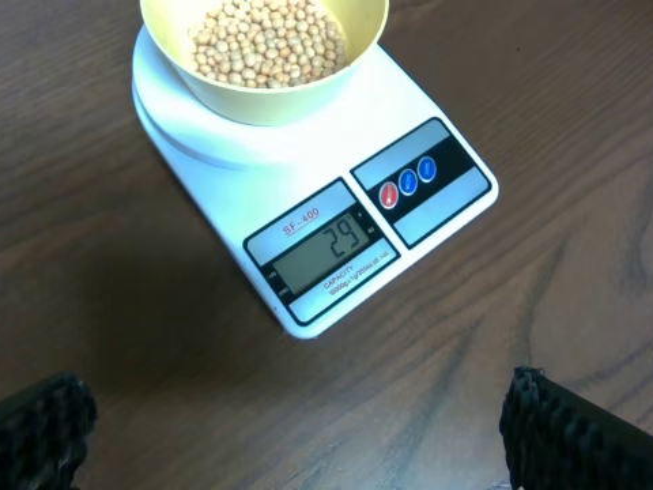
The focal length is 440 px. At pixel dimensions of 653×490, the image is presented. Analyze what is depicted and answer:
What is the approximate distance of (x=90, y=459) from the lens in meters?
0.206

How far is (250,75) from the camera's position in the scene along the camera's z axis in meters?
0.239

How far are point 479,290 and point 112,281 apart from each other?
8.13 inches

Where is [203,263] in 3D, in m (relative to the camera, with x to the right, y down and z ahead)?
(-0.070, 0.010, 0.245)

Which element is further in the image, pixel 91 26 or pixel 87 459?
pixel 91 26

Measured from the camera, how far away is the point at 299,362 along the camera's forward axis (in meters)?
0.233

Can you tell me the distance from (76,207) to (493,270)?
245 mm

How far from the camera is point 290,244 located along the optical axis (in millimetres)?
234

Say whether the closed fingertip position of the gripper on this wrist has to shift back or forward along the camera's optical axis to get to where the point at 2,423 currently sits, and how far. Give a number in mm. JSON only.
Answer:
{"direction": "back", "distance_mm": 28}

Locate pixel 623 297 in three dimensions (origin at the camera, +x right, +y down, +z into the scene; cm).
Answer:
(17.2, 3.1, 26.5)

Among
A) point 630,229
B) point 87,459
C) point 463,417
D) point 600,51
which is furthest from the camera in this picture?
point 600,51

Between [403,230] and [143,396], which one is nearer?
[143,396]

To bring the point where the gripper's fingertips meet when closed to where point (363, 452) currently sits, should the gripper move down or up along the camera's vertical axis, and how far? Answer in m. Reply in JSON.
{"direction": "down", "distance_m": 0.070}

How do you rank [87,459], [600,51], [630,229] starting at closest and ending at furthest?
[87,459]
[630,229]
[600,51]

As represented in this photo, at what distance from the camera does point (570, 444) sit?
8.0cm

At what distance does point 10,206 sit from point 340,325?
0.203 meters

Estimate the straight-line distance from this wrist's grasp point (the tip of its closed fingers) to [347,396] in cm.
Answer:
14.3

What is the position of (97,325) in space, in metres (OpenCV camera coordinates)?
(-0.122, 0.043, 0.228)

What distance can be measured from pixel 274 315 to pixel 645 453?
189mm

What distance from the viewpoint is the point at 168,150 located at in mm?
243

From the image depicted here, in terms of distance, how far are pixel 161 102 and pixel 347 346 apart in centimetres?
16.7

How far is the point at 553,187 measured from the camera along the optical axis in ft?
0.939

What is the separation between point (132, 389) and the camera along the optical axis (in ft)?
0.719

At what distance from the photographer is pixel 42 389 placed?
0.079m

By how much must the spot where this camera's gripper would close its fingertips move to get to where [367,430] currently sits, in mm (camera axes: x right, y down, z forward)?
(27, 61, 130)

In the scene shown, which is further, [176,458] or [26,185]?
[26,185]

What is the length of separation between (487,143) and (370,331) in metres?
0.147
